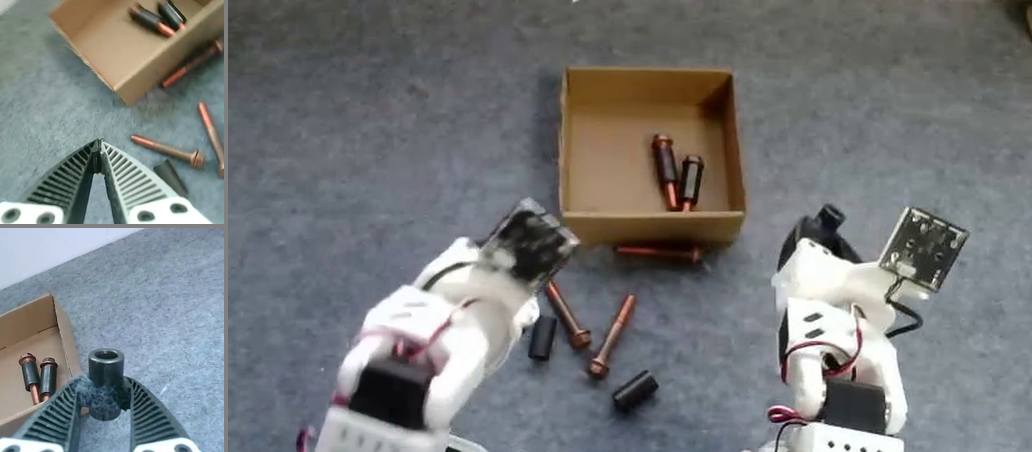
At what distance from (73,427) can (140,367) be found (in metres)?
0.16

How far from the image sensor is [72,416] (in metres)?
0.09

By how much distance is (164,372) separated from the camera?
226mm

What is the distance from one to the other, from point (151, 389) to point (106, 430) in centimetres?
6.1

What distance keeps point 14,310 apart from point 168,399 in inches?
8.66

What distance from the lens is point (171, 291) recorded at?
0.958ft

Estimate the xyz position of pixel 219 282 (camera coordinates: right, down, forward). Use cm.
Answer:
(14.2, -7.6, 27.7)

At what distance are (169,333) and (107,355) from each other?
15.9cm

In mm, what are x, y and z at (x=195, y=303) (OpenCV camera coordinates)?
(107, -47, 268)

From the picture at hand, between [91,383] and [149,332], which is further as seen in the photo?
[149,332]

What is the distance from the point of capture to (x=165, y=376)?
0.732 ft

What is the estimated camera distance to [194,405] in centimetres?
19.9

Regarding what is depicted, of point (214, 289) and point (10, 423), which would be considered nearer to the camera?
point (10, 423)

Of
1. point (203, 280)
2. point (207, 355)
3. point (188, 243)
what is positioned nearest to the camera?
point (207, 355)

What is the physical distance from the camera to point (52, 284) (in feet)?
1.27

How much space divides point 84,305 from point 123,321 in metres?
0.08

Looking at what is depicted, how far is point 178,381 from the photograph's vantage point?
0.710 ft

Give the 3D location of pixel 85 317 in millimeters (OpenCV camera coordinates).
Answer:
(-39, -33, 311)

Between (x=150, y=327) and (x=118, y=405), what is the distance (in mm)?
173

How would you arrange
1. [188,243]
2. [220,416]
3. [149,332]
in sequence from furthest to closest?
[188,243]
[149,332]
[220,416]

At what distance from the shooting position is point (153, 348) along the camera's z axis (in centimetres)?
24.8

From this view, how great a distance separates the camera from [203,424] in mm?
187

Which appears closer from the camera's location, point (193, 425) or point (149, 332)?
point (193, 425)
